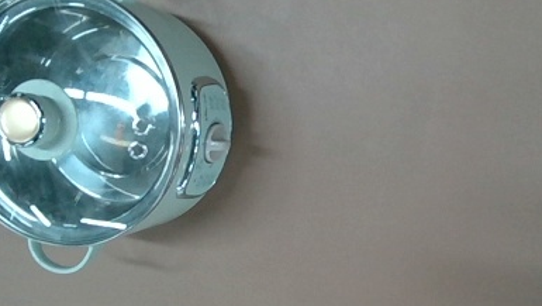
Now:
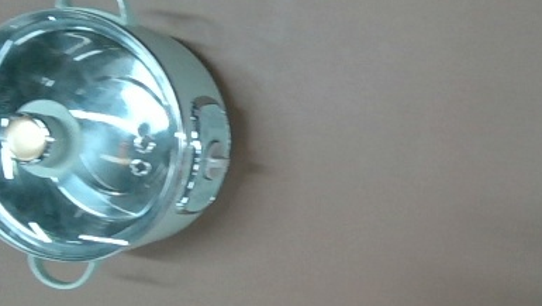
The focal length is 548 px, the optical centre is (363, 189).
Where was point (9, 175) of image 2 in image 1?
[7, 157]
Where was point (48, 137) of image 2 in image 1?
[42, 118]
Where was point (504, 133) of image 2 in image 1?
[517, 116]
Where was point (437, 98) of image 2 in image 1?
[447, 79]
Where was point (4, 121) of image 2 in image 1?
[0, 102]
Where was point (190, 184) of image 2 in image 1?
[190, 167]
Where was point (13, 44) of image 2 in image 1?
[8, 21]
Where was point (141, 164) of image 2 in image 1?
[138, 147]
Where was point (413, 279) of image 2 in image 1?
[420, 267]
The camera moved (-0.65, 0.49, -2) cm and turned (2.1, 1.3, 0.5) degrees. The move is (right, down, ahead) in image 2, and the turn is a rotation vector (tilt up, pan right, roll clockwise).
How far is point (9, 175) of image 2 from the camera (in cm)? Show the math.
In image 1: (7, 157)
Lens distortion: small
With the camera's turn undone = (7, 157) rotated by (-2.1, -1.3, -0.5) degrees = (-11, 180)
Parallax in x = -11 - 9 = -20 px
Pixels from centre = -11 - 363 = -374 px
Depth = (focal length * move right - pixels from centre * move ahead) / parallax = (548 * (-0.65) - (-374) * (-2)) / (-20) = (-356.2 - 748) / (-20) = -1104.2 / (-20) = 55.2 cm
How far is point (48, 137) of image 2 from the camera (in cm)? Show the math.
In image 1: (42, 118)
Lens distortion: small
With the camera's turn undone = (42, 118) rotated by (-2.1, -1.3, -0.5) degrees = (26, 140)
Parallax in x = 26 - 48 = -22 px
Pixels from centre = 26 - 363 = -337 px
Depth = (focal length * move right - pixels from centre * move ahead) / parallax = (548 * (-0.65) - (-337) * (-2)) / (-22) = (-356.2 - 674) / (-22) = -1030.2 / (-22) = 46.8 cm
